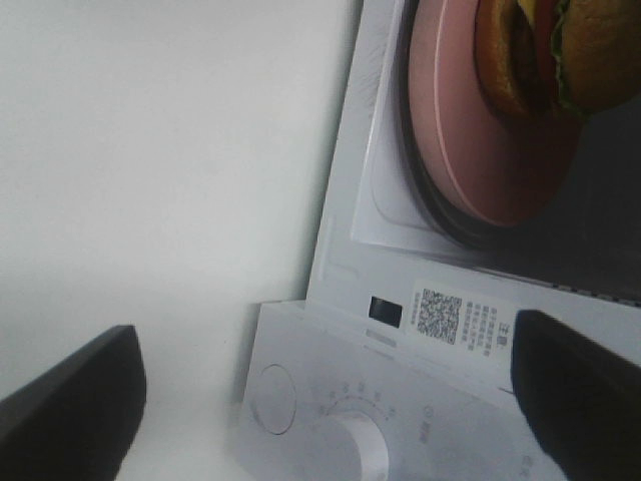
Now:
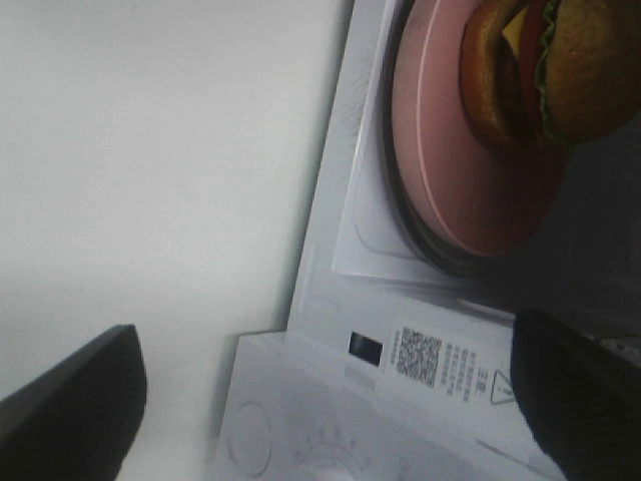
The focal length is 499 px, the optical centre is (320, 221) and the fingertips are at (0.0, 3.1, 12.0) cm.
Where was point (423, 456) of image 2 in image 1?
[445, 406]
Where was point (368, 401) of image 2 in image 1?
[390, 358]
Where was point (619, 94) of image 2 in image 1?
[634, 61]
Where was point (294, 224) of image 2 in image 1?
[312, 196]
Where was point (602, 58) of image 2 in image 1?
[617, 25]
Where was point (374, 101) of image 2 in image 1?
[390, 72]
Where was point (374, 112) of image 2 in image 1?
[390, 84]
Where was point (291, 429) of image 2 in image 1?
[315, 387]
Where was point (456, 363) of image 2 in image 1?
[476, 320]
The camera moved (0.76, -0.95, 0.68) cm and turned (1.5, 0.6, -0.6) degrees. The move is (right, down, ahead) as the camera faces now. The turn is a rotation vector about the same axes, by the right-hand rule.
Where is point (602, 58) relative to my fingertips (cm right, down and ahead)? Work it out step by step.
In image 1: (617, 25)
Lens distortion: small
Without the rotation = (617, 25) rotated by (-1.5, -0.6, 0.6) degrees = (609, 44)
Parallax in y = 44 − 58 = -14 px
Pixels from centre = 44 − 221 = -177 px
Depth = (focal length × move down − pixels from centre × move ahead) / parallax = (499 × (-0.95) − (-177) × 0.68) / (-14) = (-474.05 − (-120.36)) / (-14) = -353.69 / (-14) = 25.3 cm
Right of the camera ≈ 14.1 cm
Down from the camera ≈ -8.2 cm
Offset = (right, down, depth) − fingertips = (14.1, -8.2, 25.3) − (0.0, 3.1, 12.0) = (14.1, -11.3, 13.3) cm
Is that point where the fingertips would close? no
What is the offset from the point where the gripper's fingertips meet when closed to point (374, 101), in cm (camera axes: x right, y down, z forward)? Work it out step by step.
In image 1: (390, 72)
Lens distortion: small
Without the rotation = (390, 72) rotated by (-1.5, -0.6, 0.6) degrees = (386, 87)
Parallax in y = 87 − 101 = -14 px
Pixels from centre = 87 − 221 = -134 px
Depth = (focal length × move down − pixels from centre × move ahead) / parallax = (499 × (-0.95) − (-134) × 0.68) / (-14) = (-474.05 − (-91.12)) / (-14) = -382.93 / (-14) = 27.4 cm
Right of the camera = (x − centre x) × depth / focal length = (374 − 320) × 27.4 / 499 = 3.0 cm
Down from the camera = (y − centre y) × depth / focal length = (101 − 221) × 27.4 / 499 = -6.6 cm
Offset = (right, down, depth) − fingertips = (3.0, -6.6, 27.4) − (0.0, 3.1, 12.0) = (3.0, -9.7, 15.4) cm
Is that point where the fingertips would close? no
